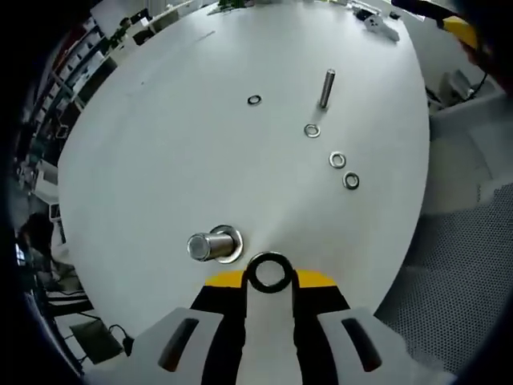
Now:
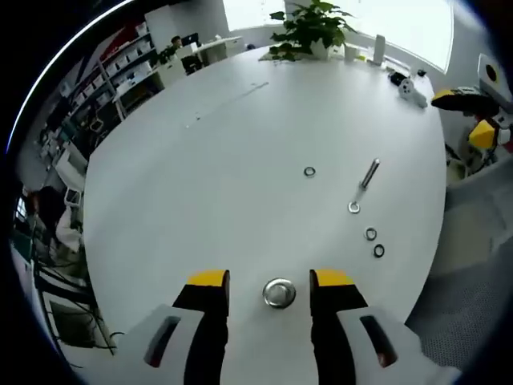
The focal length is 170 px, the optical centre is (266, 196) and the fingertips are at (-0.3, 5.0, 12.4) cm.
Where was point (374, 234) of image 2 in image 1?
[343, 161]
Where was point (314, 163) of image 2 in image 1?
[260, 91]
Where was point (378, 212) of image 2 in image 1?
[344, 134]
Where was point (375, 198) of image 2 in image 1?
[338, 118]
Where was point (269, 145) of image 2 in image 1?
[211, 85]
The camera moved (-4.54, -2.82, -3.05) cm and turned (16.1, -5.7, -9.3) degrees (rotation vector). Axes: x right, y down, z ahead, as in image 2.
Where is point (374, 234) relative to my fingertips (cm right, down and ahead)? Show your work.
Same point in image 1: (343, 161)
Lens distortion: too large to triangulate
Depth by eye ≈ 20.0 cm
Right of the camera ≈ 15.2 cm
Down from the camera ≈ 5.4 cm
From the fingertips = (right, down, depth) − fingertips = (15.2, 5.4, 20.0) − (-0.3, 5.0, 12.4) = (15.5, 0.4, 7.6) cm
Is that point where the fingertips would close? no
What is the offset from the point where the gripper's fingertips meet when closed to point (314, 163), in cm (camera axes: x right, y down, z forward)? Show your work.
Same point in image 1: (260, 91)
Lens distortion: significant, but it mostly cancels in the depth
With the camera's turn undone = (260, 91) rotated by (-16.1, 5.7, 9.3) degrees = (288, 150)
Shift in x = 288 − 314 = -26 px
Pixels from centre = 288 − 266 = 22 px
Depth = (focal length × move right − pixels from centre × move ahead) ÷ shift = (170 × (-4.54) − 22 × (-3.05)) ÷ (-26) = (-771.8 − (-67.1)) ÷ (-26) = -704.7 ÷ (-26) = 27.1 cm
Right of the camera ≈ 8.0 cm
Down from the camera ≈ -5.3 cm
From the fingertips = (right, down, depth) − fingertips = (8.0, -5.3, 27.1) − (-0.3, 5.0, 12.4) = (8.3, -10.3, 14.7) cm
Is that point where the fingertips would close? no
